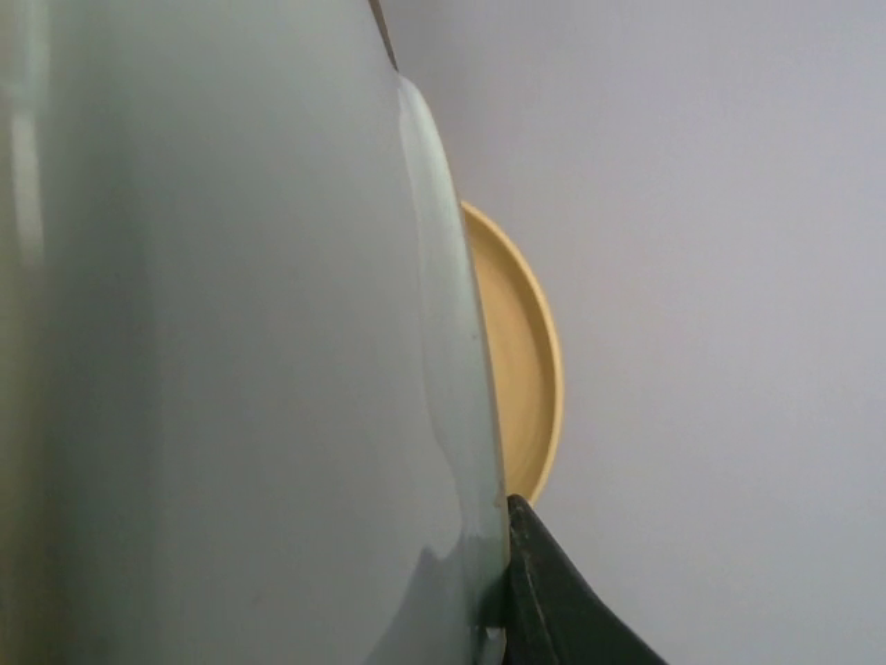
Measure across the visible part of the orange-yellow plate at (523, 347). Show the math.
Actual span: about 11.2 cm
Edges: (504, 234), (543, 486)
Apparent span = sqrt((543 - 504)^2 + (486 - 234)^2) = 255 px
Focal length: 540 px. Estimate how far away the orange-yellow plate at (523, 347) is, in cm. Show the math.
Distance from the camera = focal length * actual span / apparent span = 540 * 11.2 / 255 = 23.7 cm
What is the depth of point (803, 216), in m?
0.36
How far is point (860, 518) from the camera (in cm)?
34.9
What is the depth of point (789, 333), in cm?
36.7
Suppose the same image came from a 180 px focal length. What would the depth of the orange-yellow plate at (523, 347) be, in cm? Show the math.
Distance from the camera = focal length * actual span / apparent span = 180 * 11.2 / 255 = 7.9 cm
